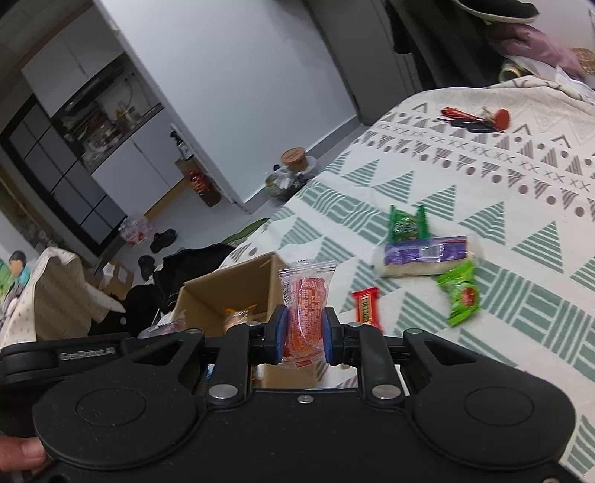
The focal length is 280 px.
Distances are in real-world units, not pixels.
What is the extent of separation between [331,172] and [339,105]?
1.22 m

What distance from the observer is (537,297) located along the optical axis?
201 millimetres

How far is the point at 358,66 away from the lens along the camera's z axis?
1281 mm

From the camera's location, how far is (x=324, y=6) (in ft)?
3.46

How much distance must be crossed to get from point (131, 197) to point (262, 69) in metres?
1.69

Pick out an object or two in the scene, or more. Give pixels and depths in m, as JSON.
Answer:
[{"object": "orange-red snack packet", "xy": [305, 308], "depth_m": 0.135}, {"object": "bedspread", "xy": [520, 268], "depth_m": 0.231}]

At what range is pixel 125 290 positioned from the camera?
1.52 metres

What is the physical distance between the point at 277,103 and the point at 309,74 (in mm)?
266

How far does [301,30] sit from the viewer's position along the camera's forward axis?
1.19m

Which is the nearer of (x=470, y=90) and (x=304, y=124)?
(x=470, y=90)

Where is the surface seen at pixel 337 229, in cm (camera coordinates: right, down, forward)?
(5.0, -2.3, 42.0)

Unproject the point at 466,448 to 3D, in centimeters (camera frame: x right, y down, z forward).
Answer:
(3.0, 3.8, 3.4)

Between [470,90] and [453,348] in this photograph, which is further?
[470,90]

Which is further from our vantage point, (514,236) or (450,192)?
(450,192)

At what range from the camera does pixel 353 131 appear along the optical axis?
162.5cm

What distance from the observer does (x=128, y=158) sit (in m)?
1.97

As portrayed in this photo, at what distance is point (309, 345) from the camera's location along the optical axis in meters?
0.12

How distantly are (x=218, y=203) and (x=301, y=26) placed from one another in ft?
4.00
